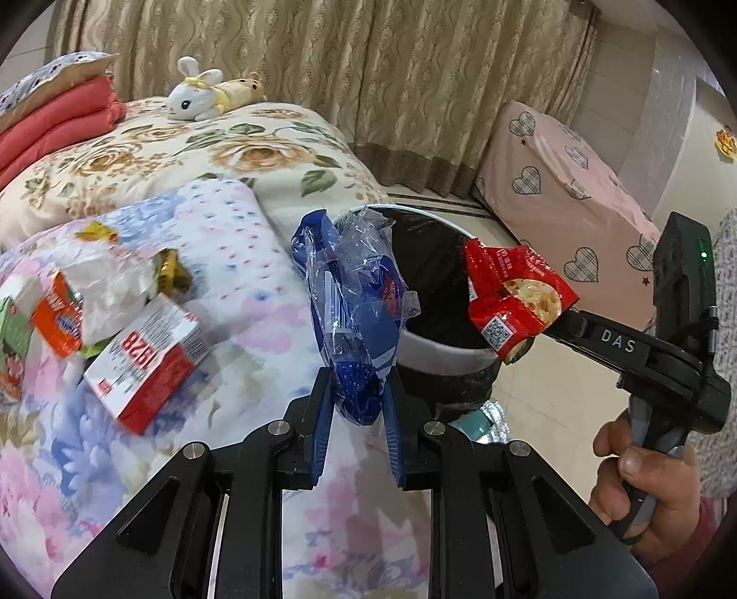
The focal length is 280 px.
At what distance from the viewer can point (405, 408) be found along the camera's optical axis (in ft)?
0.284

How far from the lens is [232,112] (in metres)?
0.589

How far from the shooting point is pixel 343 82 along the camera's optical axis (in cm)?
110.3

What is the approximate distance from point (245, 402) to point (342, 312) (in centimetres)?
10.3

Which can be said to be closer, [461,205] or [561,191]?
[561,191]

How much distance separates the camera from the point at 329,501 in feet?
0.430

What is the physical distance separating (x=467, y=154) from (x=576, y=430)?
5.450 ft

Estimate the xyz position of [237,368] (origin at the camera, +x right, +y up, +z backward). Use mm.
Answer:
(-80, -45, -179)

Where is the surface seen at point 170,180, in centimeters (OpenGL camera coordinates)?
(-29.7, 19.7, -35.7)

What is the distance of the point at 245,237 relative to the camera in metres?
0.277

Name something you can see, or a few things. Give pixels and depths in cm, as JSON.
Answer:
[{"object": "trash bin", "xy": [442, 355], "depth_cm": 18.0}, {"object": "blue plastic wrapper", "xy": [355, 313], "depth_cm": 10.8}]

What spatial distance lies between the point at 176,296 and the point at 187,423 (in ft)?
0.348

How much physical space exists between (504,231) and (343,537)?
72.93 inches

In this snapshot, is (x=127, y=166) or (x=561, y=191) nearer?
(x=127, y=166)

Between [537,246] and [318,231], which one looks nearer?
[318,231]

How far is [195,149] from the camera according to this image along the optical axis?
0.394 meters

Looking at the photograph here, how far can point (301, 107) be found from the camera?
723mm

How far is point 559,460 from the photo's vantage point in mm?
626
